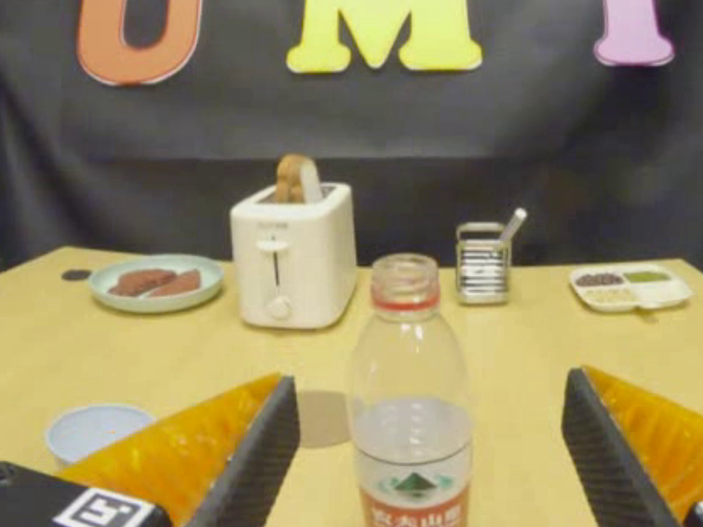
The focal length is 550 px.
[request] Quick one: the spot at pixel (646, 227) or the plate located at (156, 285), which is farther out from the camera?
[A] the spot at pixel (646, 227)
[B] the plate located at (156, 285)
[reply] A
[request] Depth of the divided dish located at (629, 288) from the viewer?
[A] 415 millimeters
[B] 650 millimeters
[reply] B
[request] depth of the small metal holder located at (483, 263)
[A] 1048 millimeters
[B] 709 millimeters
[C] 1550 millimeters
[reply] B
[request] Guess how far the toaster located at (293, 256) is from the lens.
[A] 1849 millimeters
[B] 635 millimeters
[C] 1084 millimeters
[D] 3156 millimeters
[reply] B
[request] What distance separates the bottle located at (410, 421) from the camera?
[A] 438 millimeters
[B] 122 millimeters
[C] 231 millimeters
[D] 830 millimeters
[reply] C
